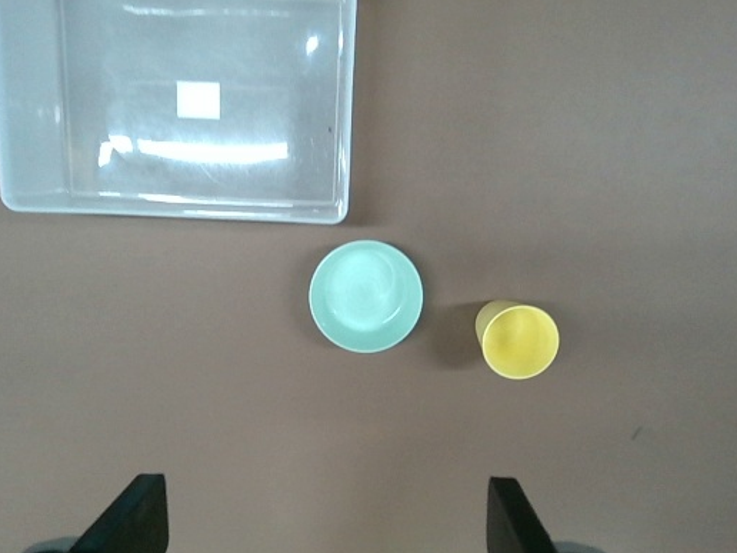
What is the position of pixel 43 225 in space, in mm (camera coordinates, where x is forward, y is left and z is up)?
(606, 359, 57)

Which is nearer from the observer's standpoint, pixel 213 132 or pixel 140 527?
pixel 140 527

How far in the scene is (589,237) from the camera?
623 millimetres

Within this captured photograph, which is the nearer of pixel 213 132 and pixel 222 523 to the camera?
pixel 213 132

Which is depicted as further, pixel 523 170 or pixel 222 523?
pixel 222 523

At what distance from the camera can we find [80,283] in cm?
61.6

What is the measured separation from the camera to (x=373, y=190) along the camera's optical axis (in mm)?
610

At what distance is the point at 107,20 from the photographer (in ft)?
1.89

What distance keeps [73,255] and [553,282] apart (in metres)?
0.54

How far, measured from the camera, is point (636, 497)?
0.67 metres

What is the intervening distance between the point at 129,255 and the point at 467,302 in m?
0.38

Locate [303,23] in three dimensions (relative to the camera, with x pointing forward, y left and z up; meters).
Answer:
(0.581, 0.067, 0.261)

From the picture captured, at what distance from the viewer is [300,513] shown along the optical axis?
0.66 m

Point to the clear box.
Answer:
(170, 209)

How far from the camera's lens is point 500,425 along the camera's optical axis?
2.143 ft

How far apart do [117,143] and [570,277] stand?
52.0 cm

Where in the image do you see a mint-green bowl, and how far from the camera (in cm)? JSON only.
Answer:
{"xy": [367, 297], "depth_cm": 62.6}

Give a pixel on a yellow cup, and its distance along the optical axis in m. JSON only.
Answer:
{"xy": [516, 340], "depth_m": 0.595}

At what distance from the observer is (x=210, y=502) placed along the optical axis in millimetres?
658

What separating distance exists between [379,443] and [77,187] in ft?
1.46
